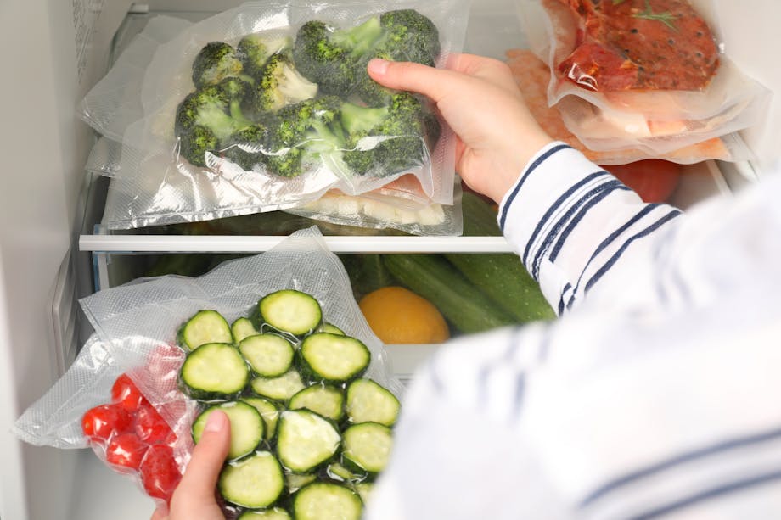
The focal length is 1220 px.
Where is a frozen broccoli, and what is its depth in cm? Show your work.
Position in the image: (361, 47)
Edges: (296, 65), (437, 35)
Size in the image = √((437 - 296)² + (65 - 35)²) = 144 px
True size ≈ 11.2 cm
Depth = focal length × true size / size in the image = 1220 × 11.2 / 144 = 94.9 cm
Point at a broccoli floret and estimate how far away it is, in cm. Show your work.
Position in the image: (388, 135)
Edges: (344, 151), (437, 121)
Size in the image = √((437 - 344)² + (151 - 121)²) = 98 px
True size ≈ 7.4 cm
Depth = focal length × true size / size in the image = 1220 × 7.4 / 98 = 92.1 cm
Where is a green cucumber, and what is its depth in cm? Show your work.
Position in the image: (447, 291)
Edges: (384, 255), (505, 325)
Size in the image = √((505 - 384)² + (325 - 255)²) = 140 px
True size ≈ 12.0 cm
Depth = focal length × true size / size in the image = 1220 × 12.0 / 140 = 104.6 cm
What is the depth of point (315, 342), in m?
0.859
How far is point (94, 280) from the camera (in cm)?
93.6
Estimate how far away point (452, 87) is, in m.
0.923
